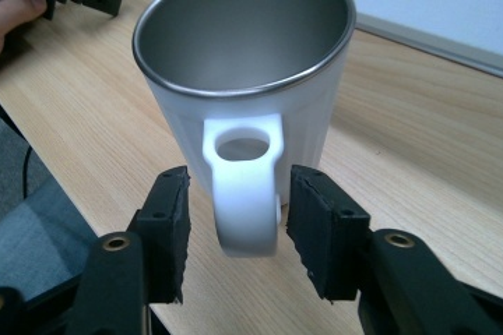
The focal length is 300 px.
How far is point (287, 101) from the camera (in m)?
0.101
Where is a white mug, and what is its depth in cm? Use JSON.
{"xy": [241, 59], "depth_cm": 15.1}
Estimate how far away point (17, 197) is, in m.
1.071
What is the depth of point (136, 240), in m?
0.068
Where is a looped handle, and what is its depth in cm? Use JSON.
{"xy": [242, 141], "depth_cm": 11.3}
